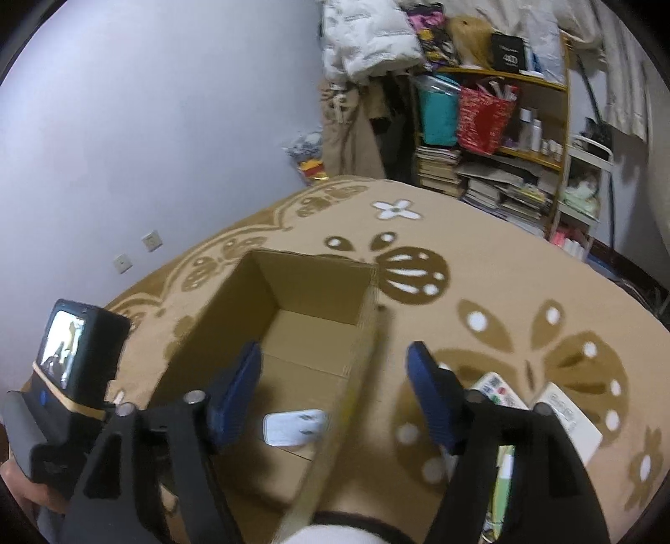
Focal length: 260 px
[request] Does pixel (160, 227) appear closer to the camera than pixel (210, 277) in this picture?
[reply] No
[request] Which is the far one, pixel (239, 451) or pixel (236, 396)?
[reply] pixel (239, 451)
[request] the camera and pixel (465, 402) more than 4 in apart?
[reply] No
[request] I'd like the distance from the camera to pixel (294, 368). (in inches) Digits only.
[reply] 11.1
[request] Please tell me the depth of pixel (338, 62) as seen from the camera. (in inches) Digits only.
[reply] 30.6
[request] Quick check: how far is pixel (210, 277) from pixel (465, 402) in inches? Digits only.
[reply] 18.2
